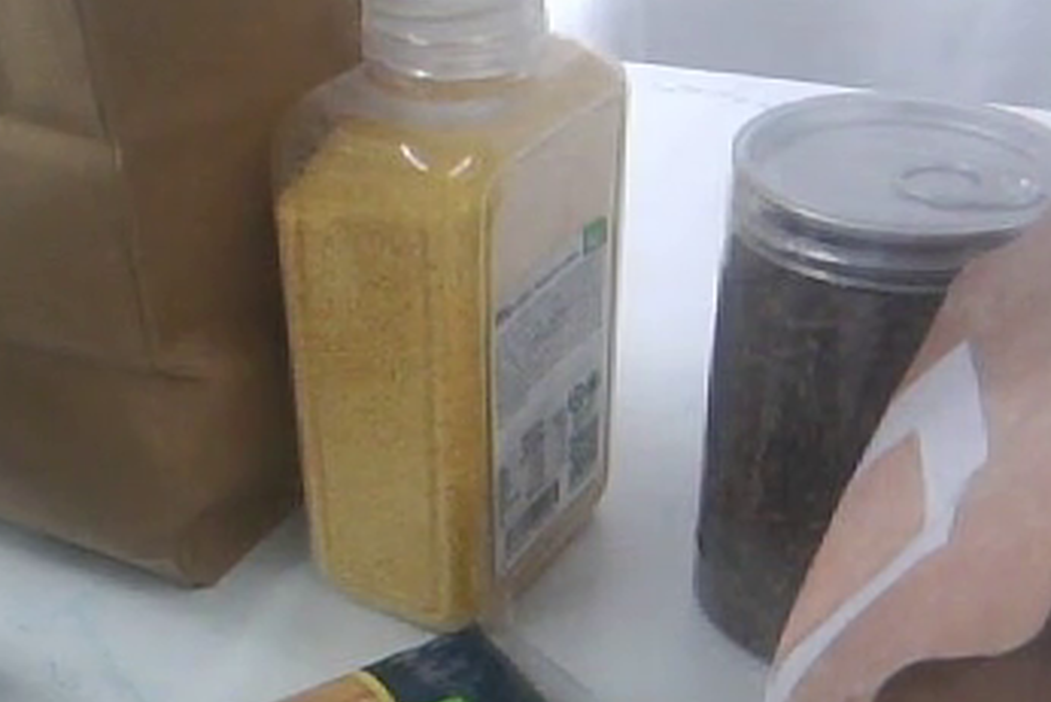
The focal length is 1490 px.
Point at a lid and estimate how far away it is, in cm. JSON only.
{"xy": [451, 4], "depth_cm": 31.2}
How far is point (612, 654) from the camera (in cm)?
38.4
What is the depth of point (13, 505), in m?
0.417
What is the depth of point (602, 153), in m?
0.361
